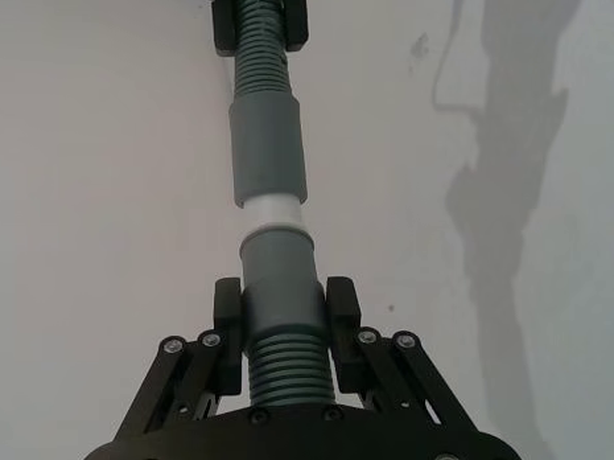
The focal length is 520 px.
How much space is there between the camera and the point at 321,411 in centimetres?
11.2

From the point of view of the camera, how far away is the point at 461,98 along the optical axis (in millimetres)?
297

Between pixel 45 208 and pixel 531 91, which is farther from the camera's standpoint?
pixel 45 208

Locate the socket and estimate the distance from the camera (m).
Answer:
(266, 150), 0.174 m

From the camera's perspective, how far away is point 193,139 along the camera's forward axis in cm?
58.9

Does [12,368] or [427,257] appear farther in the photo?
[12,368]

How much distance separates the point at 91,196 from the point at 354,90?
30.1 cm

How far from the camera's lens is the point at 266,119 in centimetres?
17.8

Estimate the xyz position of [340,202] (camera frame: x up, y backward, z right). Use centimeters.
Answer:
(1.9, -37.8, 2.3)

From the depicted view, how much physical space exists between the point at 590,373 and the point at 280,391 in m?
0.129

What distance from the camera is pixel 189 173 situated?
1.884ft

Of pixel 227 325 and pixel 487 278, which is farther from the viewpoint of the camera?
pixel 487 278

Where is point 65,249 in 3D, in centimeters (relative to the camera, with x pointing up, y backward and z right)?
(-1.9, -49.0, -23.6)

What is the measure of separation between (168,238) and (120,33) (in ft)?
0.853

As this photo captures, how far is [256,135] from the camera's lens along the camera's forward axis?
176 millimetres

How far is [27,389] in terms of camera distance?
1.382 feet

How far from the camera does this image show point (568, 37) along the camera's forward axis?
0.246 metres

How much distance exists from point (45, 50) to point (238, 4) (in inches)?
17.93
